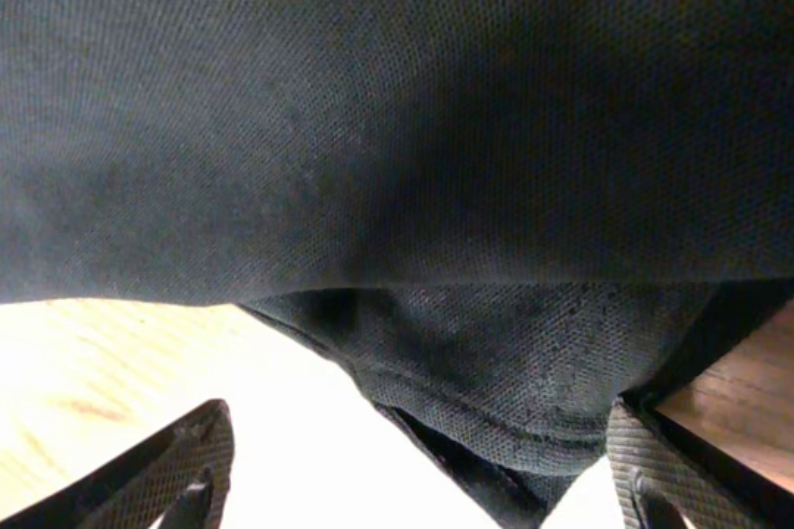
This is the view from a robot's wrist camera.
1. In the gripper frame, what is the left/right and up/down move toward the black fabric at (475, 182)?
right: 10 millimetres, then up: 50 millimetres
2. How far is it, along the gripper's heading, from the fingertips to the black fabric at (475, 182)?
6 millimetres
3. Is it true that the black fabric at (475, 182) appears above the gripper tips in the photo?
yes
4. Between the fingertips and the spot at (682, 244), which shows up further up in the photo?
the spot at (682, 244)
